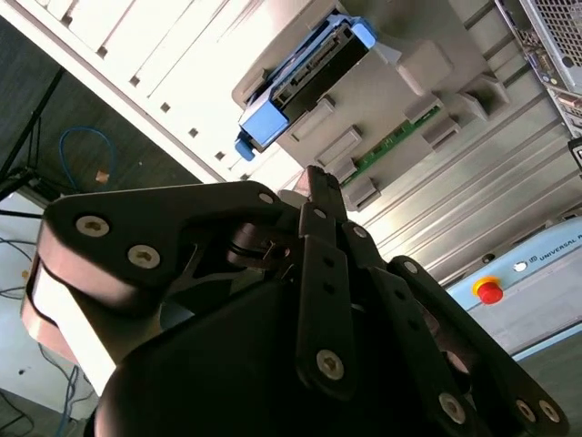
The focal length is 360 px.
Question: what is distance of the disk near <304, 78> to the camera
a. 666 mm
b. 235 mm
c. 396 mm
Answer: b. 235 mm

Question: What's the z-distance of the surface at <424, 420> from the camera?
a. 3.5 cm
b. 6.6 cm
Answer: b. 6.6 cm

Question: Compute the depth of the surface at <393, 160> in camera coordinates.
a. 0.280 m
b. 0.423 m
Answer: b. 0.423 m

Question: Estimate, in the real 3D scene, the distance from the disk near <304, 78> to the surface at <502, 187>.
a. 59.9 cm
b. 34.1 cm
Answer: b. 34.1 cm

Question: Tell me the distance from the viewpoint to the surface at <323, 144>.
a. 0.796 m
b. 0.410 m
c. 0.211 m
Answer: b. 0.410 m

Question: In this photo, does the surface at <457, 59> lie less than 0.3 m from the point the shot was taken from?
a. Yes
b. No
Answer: b. No

